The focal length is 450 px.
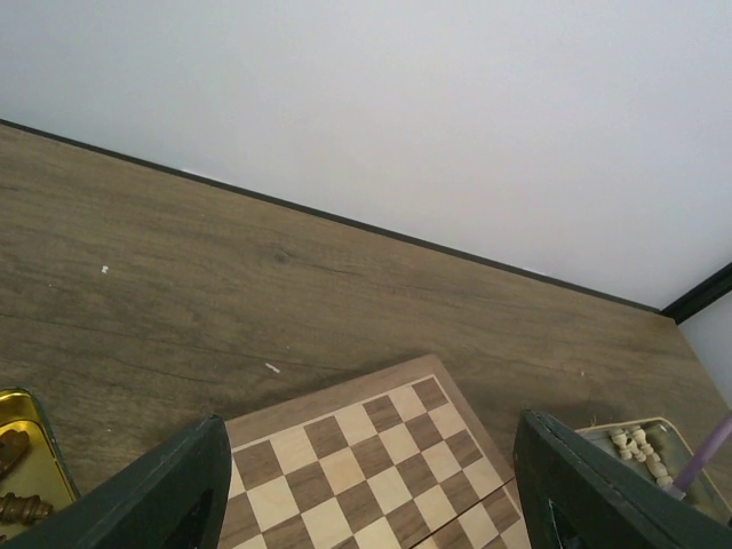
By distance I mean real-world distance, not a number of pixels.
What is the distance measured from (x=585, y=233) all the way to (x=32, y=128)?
0.763 meters

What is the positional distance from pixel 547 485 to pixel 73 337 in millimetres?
398

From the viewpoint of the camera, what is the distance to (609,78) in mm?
519

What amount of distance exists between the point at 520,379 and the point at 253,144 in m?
0.439

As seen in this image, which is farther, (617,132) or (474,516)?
(617,132)

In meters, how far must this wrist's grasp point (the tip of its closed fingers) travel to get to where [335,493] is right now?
0.285

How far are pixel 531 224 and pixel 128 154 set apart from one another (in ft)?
1.851

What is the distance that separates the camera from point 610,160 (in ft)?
1.986

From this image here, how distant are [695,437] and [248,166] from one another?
71.3 centimetres

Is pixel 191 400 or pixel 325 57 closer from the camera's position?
pixel 191 400

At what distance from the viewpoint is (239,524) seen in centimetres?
30.6

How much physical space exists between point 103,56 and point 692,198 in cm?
79.7

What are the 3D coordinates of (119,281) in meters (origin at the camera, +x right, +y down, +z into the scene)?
(-0.235, 0.003, 0.416)

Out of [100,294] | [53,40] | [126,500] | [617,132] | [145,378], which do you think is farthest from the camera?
[617,132]

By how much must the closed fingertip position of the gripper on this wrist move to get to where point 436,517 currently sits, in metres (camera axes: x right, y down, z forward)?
(0.053, 0.162, 0.271)

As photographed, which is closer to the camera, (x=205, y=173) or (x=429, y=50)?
(x=429, y=50)

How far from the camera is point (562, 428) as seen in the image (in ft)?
0.269

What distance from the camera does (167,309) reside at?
418 mm

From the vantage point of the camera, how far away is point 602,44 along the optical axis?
1.606 feet

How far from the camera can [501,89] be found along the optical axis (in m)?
0.521

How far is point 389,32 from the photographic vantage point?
1.532ft

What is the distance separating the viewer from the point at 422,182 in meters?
0.611

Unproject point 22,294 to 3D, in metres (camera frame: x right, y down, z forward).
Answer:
(-0.292, 0.013, 0.371)

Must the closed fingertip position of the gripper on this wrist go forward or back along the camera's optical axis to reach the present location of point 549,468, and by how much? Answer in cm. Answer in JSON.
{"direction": "back", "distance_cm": 1.7}

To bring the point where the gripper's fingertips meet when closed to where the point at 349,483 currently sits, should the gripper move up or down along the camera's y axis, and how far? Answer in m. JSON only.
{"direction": "down", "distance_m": 0.129}

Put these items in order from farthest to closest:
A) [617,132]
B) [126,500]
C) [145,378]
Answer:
[617,132], [145,378], [126,500]

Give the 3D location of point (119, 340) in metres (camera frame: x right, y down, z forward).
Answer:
(-0.215, 0.053, 0.380)
